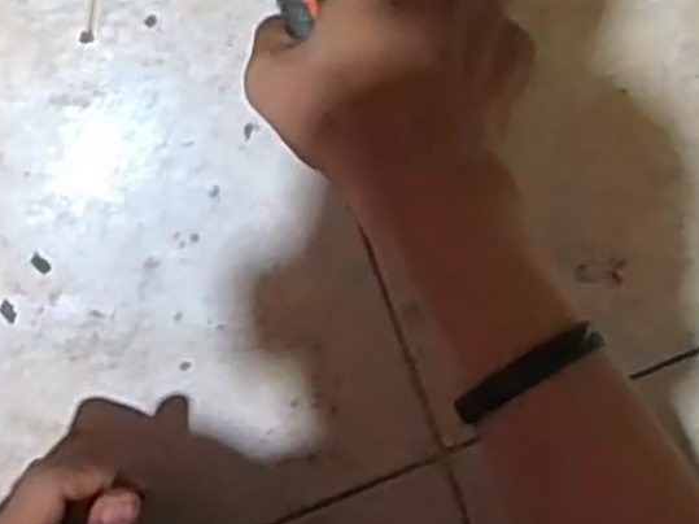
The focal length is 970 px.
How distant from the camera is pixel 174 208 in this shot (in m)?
0.483

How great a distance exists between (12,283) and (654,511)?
1.041 feet

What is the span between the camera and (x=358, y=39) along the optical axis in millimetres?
353

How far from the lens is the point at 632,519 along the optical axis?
0.310 m

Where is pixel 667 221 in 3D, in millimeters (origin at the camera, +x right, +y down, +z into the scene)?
(170, -24, 513)

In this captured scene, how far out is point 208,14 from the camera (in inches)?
18.41

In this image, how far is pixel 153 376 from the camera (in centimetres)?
49.6

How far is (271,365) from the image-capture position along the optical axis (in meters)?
0.505

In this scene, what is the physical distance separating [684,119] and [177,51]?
266 millimetres

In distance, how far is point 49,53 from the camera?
0.459 m

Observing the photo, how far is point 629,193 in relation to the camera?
51.0 centimetres

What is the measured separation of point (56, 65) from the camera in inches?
18.11

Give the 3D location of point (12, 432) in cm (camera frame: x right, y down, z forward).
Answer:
(-16.6, 8.1, 49.3)

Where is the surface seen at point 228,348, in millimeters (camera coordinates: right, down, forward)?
(-61, 41, 500)
